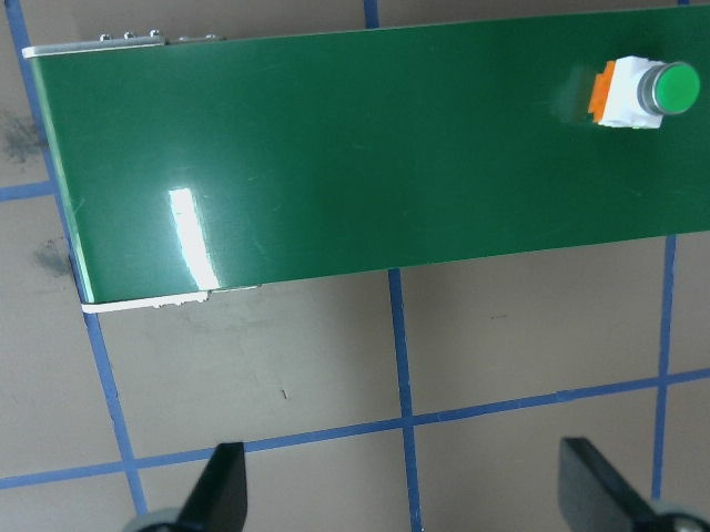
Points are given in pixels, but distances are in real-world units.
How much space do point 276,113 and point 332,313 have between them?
0.173m

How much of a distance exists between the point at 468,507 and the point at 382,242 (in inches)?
11.74

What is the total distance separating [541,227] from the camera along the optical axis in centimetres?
35.0

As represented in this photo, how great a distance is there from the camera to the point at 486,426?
18.34 inches

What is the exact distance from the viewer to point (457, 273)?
0.427 m

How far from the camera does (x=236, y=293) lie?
41.1 cm

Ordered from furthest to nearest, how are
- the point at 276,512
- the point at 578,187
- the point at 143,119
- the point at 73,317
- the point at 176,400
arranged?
the point at 276,512 > the point at 176,400 > the point at 73,317 > the point at 578,187 > the point at 143,119

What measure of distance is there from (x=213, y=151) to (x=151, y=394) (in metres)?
0.222

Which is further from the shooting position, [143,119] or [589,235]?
[589,235]

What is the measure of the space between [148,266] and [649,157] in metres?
0.342

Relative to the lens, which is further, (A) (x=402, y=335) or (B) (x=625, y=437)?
(B) (x=625, y=437)

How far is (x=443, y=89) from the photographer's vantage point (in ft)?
1.064

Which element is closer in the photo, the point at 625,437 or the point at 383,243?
the point at 383,243

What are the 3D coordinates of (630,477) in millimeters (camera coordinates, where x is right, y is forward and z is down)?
(262, 498, 209)

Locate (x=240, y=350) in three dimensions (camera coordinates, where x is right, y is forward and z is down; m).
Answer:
(-0.100, 0.423, 0.072)

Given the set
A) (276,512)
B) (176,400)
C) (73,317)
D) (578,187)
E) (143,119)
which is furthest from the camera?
(276,512)

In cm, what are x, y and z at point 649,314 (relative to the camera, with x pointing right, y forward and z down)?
(25.7, 45.6, 4.6)

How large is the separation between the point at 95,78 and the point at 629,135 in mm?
339

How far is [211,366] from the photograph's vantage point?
0.423 m

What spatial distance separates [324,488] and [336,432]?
5.7 centimetres

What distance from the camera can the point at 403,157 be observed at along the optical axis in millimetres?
331

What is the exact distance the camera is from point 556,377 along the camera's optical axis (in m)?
0.462

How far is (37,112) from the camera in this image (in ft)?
1.189
